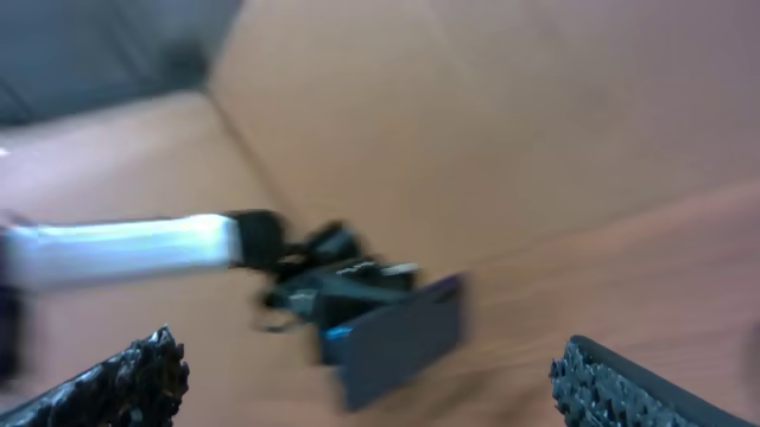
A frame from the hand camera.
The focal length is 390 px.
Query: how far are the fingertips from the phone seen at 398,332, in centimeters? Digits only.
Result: 23.9
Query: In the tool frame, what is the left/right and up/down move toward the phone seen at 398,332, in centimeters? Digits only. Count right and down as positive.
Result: (1.7, 15.6)
